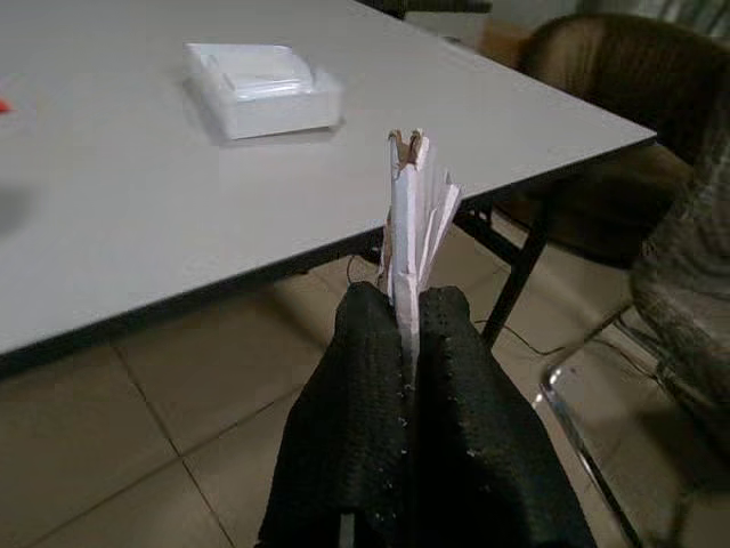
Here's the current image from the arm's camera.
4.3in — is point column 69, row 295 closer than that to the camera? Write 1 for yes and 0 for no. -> 0
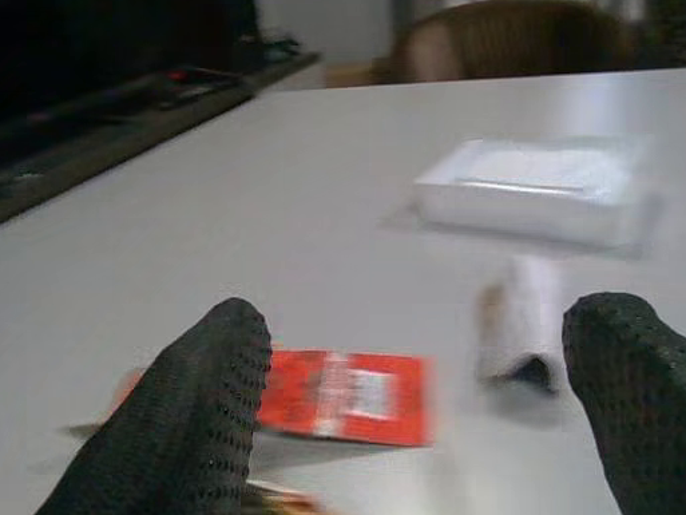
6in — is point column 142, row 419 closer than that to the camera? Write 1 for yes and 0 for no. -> 1
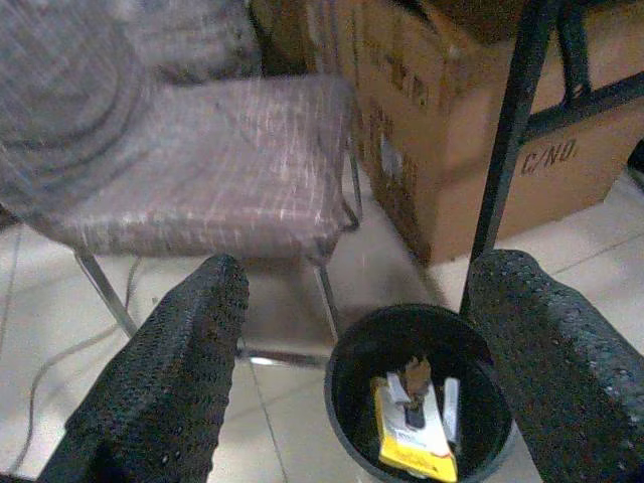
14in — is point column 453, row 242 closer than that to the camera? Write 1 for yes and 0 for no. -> 0
